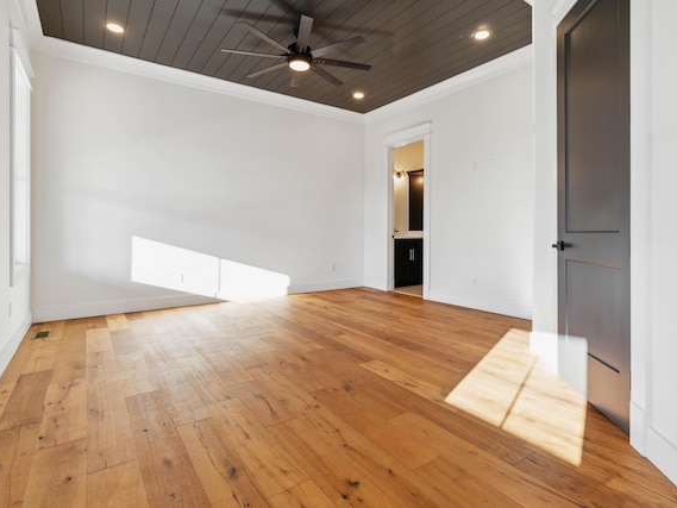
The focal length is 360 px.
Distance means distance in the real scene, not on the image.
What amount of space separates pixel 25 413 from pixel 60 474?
760 millimetres

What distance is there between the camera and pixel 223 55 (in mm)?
4139

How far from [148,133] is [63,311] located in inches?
87.3

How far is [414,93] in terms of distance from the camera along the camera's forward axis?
522cm

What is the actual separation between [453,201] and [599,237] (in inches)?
118

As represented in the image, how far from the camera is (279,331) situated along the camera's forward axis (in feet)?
11.5

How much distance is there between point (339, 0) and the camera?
121 inches

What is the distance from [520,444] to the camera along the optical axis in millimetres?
1560

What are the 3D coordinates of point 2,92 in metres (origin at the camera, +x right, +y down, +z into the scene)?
(-2.33, -1.13, 2.62)

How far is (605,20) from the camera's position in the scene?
5.73ft

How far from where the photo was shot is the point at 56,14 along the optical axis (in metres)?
3.43

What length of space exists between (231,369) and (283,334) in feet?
2.92

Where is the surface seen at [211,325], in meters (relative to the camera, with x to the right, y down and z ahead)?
(-1.30, 0.74, 3.78)

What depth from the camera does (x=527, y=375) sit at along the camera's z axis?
2333mm

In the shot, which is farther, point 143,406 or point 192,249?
point 192,249

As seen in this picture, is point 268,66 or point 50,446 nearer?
point 50,446

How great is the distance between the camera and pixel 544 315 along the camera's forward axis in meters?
2.58

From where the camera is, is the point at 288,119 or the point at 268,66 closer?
the point at 268,66

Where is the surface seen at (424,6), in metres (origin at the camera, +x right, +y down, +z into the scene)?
(0.76, -2.18, 3.15)

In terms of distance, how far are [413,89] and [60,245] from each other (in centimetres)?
476

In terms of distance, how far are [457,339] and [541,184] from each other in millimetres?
1459

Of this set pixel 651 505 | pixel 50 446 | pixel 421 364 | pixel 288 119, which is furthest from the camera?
pixel 288 119

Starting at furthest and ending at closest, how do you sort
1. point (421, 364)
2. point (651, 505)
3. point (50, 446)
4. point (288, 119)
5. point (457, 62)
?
point (288, 119) → point (457, 62) → point (421, 364) → point (50, 446) → point (651, 505)
